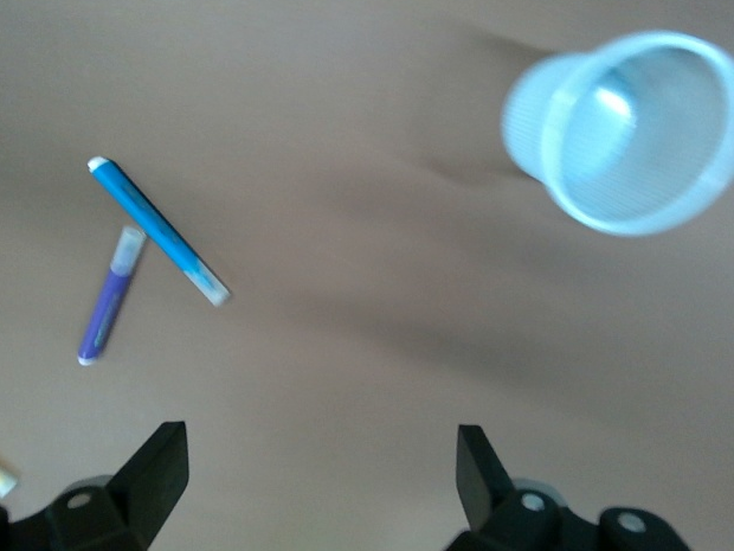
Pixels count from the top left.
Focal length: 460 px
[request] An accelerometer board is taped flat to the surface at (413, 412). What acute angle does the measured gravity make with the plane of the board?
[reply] 90 degrees
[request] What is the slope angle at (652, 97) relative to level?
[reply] 90 degrees
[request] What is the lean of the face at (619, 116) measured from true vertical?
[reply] 84 degrees
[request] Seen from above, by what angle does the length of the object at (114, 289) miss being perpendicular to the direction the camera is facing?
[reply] 61 degrees
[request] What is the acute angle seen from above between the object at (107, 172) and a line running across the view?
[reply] 55 degrees
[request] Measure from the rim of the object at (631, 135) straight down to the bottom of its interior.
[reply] 0.08 m
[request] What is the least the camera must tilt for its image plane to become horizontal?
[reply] 23 degrees
